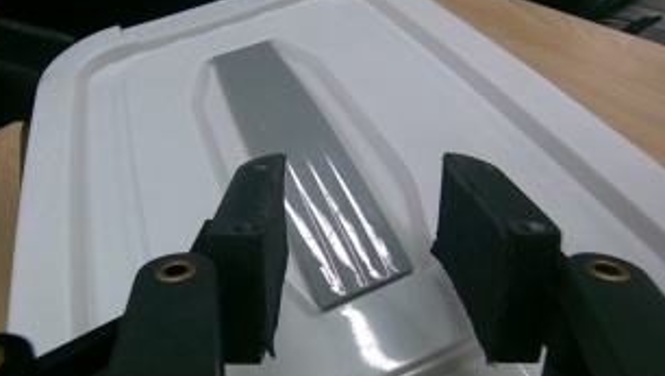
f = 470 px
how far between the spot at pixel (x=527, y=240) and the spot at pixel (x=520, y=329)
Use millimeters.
About 15mm apart.
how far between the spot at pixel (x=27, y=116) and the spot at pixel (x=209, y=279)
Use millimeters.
About 182mm apart.
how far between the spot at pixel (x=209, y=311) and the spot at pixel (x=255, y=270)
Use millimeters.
About 12mm apart.
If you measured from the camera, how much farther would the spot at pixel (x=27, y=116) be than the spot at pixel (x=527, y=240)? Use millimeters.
137mm more distance.
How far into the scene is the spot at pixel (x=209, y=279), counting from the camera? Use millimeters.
Close to 68mm.
